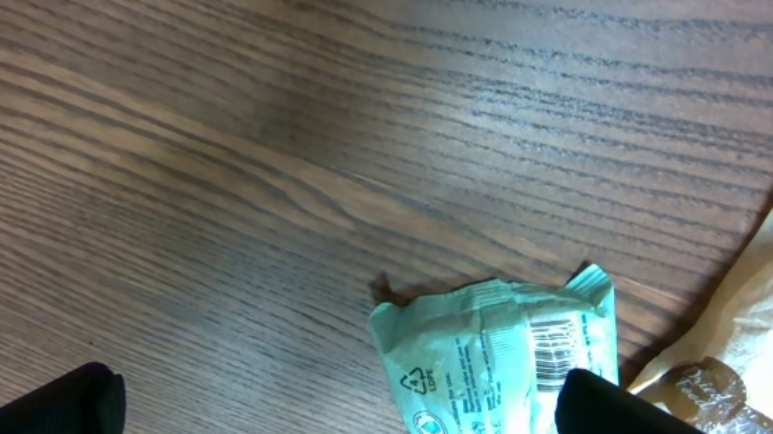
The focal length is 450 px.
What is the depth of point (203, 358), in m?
0.185
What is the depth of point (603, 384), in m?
0.083
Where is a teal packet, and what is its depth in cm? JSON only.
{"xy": [483, 346], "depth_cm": 14.6}
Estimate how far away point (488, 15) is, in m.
0.138
